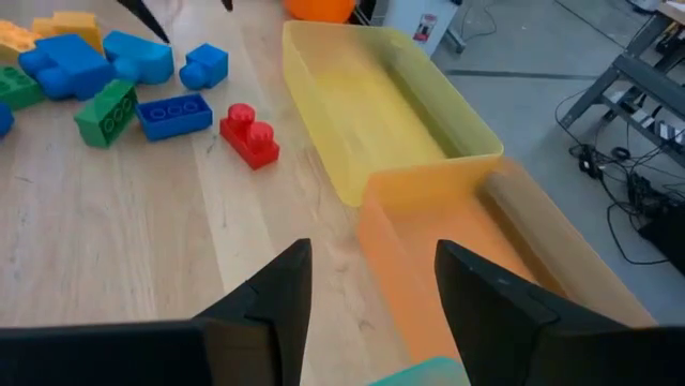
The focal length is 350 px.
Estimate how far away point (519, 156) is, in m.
1.96
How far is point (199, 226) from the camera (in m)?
0.29
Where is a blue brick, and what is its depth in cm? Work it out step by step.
Pixel: (177, 116)
Edge pixels: (171, 98), (179, 134)
Span in the image = √((179 - 171)² + (134 - 98)²) = 37 px
Physical span ≈ 3.8 cm
Depth = focal length · physical span / span in the image = 350 · 3.8 / 37 = 35.9 cm
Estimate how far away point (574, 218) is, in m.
1.73
